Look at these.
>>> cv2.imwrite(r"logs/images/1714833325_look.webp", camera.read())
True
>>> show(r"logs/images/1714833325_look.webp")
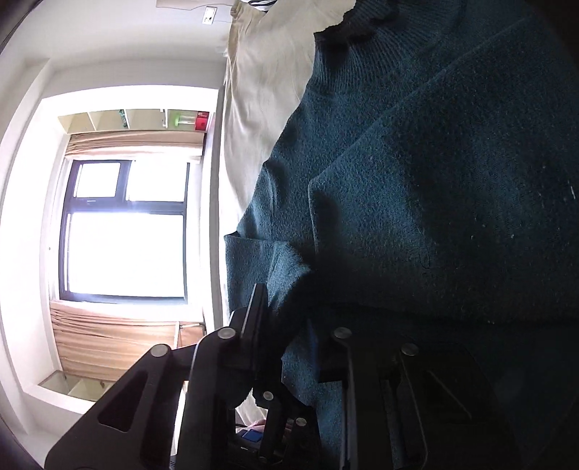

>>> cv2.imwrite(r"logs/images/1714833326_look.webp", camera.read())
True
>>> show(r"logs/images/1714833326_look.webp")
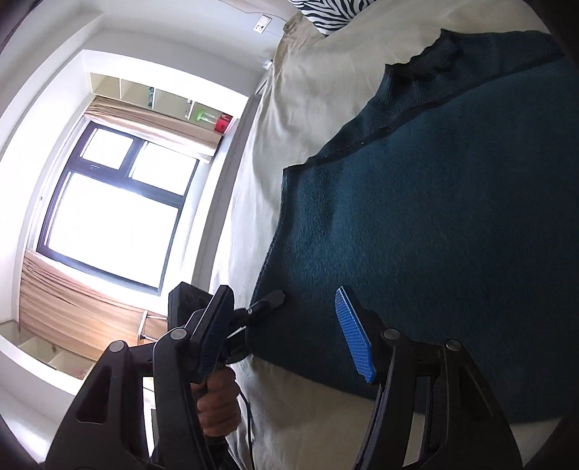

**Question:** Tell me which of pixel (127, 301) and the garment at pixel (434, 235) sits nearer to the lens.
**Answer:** The garment at pixel (434, 235) sits closer.

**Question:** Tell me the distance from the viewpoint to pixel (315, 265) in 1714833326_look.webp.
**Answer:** Around 0.236 m.

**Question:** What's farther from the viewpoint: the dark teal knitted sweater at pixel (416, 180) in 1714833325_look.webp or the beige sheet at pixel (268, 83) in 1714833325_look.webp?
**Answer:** My answer is the beige sheet.

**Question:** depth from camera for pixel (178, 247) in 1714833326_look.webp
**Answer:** Somewhere near 2.265 m.

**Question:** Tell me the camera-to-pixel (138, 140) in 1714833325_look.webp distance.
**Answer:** The depth is 2.078 m.

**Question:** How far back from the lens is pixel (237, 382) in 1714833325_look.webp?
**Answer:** Pixel (237, 382) in 1714833325_look.webp sits about 0.064 m away.

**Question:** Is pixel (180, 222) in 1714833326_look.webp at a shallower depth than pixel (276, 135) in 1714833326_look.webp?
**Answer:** No

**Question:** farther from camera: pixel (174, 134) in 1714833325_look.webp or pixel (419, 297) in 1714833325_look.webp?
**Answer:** The farther one is pixel (174, 134) in 1714833325_look.webp.

